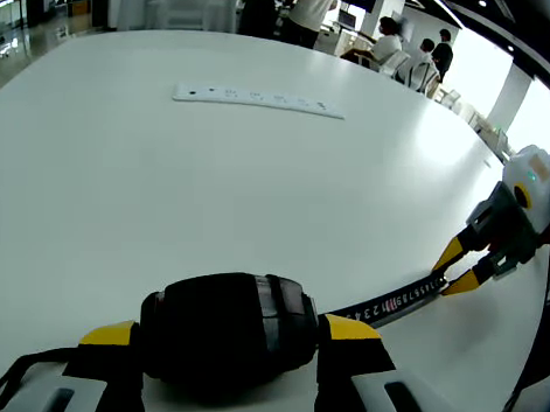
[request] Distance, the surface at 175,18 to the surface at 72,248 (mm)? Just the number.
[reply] 919
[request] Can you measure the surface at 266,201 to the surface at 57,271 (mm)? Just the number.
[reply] 184
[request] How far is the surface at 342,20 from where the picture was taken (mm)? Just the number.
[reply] 2901
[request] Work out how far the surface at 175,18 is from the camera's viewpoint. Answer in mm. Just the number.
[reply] 665
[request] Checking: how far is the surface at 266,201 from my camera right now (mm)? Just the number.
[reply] 220
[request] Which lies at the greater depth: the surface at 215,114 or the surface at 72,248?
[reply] surface at 215,114
